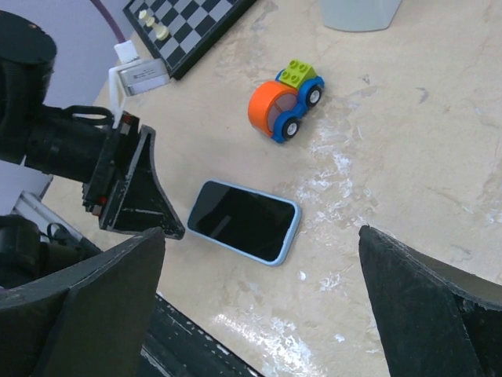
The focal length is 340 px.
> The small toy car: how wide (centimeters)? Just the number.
6
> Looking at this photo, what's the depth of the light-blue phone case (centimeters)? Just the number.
37
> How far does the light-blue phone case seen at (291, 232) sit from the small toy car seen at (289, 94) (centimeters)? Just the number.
16
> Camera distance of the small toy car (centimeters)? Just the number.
40
